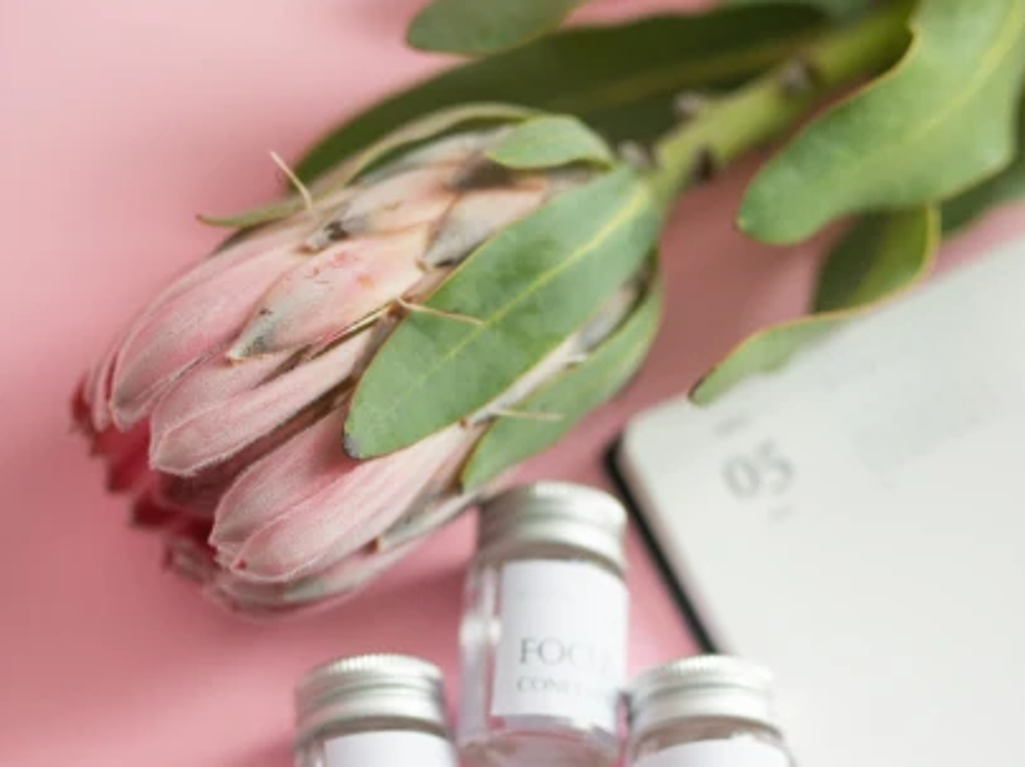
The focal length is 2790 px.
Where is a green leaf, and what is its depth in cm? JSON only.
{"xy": [593, 72], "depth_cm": 50.4}
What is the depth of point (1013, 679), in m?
0.486
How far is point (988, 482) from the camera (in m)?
0.500
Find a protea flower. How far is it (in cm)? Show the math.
Pixel: (335, 320)
Edges: (137, 517), (633, 173)
Apparent span = √((633 − 137)² + (517 − 173)²) = 604 px
Physical span ≈ 9.5 cm
Distance from the camera = focal length × physical span ÷ apparent span = 2790 × 9.5 ÷ 604 = 43.9 cm
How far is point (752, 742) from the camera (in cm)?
46.7
